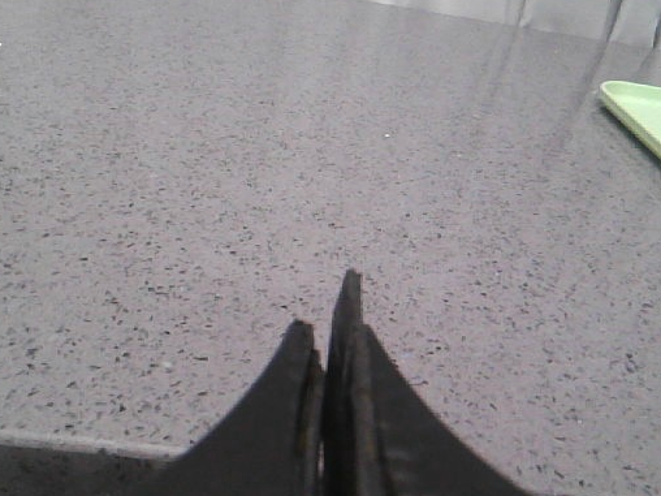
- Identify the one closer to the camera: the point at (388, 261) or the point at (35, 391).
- The point at (35, 391) sits closer.
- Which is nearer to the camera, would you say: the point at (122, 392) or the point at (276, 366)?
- That would be the point at (276, 366).
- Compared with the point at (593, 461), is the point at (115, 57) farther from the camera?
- yep
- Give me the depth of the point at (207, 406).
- About 7.3 inches.
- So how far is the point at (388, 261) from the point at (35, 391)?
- Close to 5.5 inches.
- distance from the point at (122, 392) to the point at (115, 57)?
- It's about 11.9 inches.
